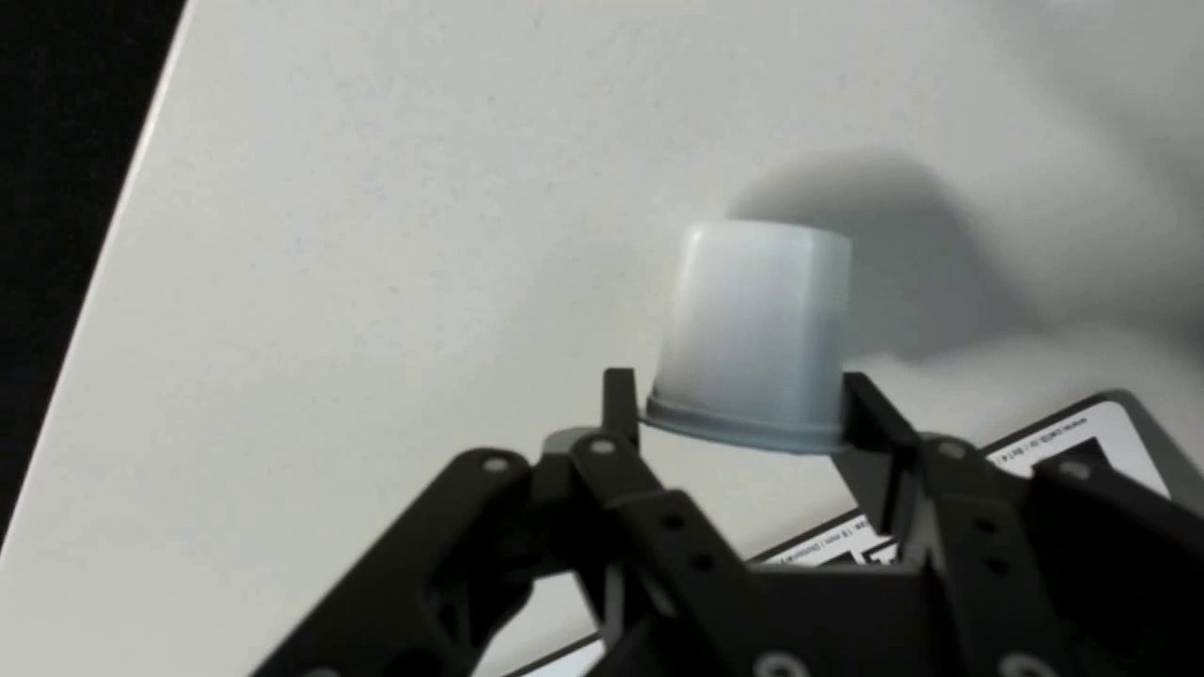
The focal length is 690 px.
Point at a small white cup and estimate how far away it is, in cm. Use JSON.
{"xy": [746, 388], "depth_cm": 14.4}
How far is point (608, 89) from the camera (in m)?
0.163
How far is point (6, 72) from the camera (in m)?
0.946
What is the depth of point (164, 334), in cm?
19.0
